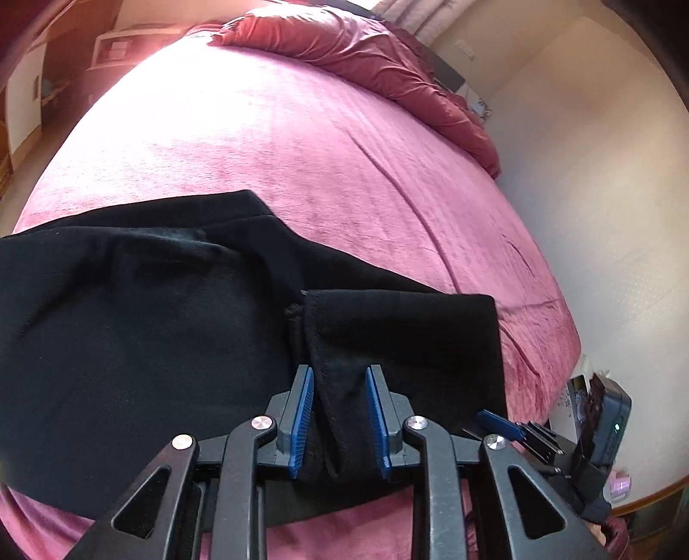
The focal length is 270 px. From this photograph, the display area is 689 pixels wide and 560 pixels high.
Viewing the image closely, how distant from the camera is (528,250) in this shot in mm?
802

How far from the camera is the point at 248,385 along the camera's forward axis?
16.0 centimetres

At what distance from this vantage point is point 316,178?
1.011 feet

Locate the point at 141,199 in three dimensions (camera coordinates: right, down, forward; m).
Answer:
(-0.182, -0.092, 0.180)

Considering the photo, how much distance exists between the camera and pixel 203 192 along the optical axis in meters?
0.22

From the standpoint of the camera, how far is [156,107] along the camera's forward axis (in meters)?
0.24

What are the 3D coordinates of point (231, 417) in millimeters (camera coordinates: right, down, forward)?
(-68, 74, 146)

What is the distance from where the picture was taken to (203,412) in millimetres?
139

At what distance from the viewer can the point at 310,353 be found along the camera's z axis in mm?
168

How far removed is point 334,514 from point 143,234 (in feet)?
0.81

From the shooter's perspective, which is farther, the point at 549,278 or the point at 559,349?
the point at 549,278

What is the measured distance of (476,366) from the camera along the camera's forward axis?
23.6 cm

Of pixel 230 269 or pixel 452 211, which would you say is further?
pixel 452 211

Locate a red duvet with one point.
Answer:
(366, 56)

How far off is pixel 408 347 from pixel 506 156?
2358mm

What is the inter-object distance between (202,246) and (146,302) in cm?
5.7

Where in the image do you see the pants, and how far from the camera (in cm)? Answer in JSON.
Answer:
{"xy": [142, 345], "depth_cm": 13.5}

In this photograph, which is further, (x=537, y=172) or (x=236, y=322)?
(x=537, y=172)

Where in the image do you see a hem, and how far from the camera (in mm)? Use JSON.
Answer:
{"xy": [319, 345], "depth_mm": 171}

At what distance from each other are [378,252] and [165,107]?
1.239 feet
